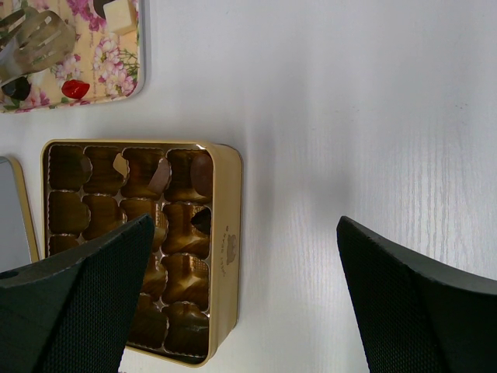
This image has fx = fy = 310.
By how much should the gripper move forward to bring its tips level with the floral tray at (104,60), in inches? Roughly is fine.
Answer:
9 inches from the fingertips.
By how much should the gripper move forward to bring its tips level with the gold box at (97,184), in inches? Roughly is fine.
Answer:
4 inches from the fingertips.
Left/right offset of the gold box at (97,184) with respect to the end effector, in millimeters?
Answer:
138 millimeters to the left, roughly.
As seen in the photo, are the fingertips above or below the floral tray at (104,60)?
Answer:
In the photo, the fingertips are below the floral tray at (104,60).
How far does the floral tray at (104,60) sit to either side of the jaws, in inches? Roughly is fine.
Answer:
6 inches to the left or so.
